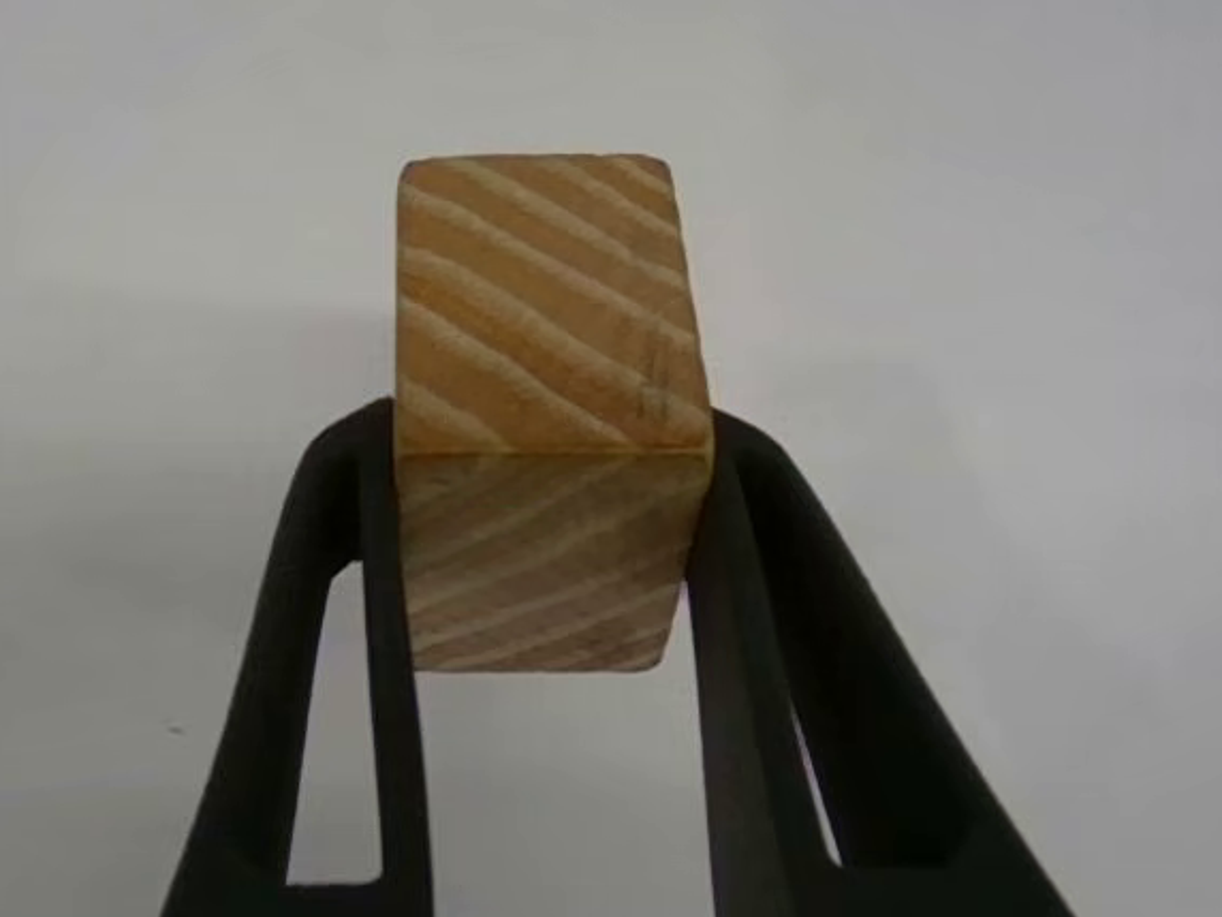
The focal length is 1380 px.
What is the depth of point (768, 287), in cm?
20.5
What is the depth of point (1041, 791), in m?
0.209
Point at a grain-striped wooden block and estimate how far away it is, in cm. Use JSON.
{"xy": [550, 366], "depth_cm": 11.9}
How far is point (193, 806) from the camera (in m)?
0.202
